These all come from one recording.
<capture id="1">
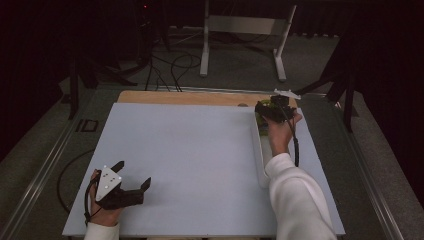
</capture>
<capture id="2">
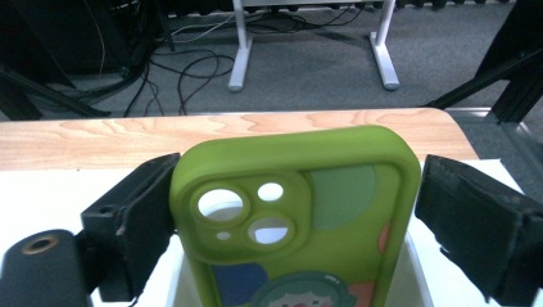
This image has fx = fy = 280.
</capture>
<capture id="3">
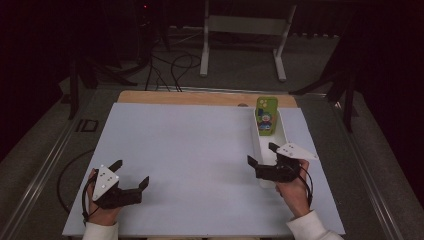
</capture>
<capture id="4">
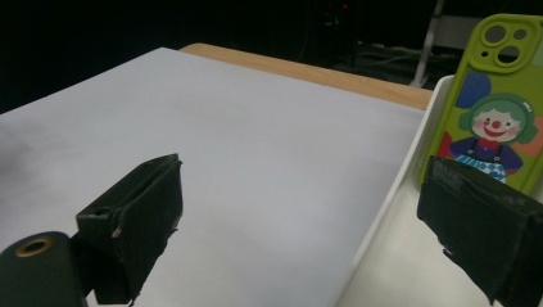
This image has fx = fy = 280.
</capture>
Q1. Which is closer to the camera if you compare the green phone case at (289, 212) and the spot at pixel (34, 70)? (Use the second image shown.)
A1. the green phone case at (289, 212)

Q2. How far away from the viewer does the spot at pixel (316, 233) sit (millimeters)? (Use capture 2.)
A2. 86 millimetres

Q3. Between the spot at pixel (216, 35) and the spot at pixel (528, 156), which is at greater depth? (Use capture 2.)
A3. the spot at pixel (216, 35)

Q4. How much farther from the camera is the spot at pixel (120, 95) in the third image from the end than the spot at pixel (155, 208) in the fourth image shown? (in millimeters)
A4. 1350 millimetres

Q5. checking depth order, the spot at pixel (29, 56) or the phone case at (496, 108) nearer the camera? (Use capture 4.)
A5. the phone case at (496, 108)

